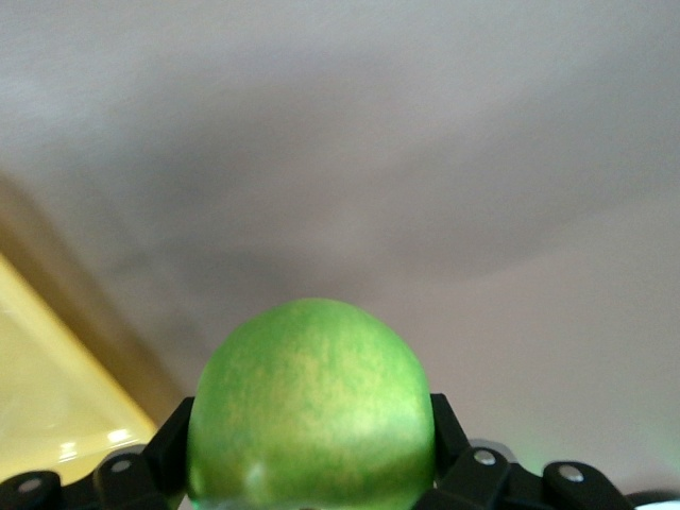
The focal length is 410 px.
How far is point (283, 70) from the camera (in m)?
0.203
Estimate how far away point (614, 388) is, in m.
0.335
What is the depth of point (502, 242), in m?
0.259
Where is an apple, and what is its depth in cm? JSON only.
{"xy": [312, 409], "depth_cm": 10.6}
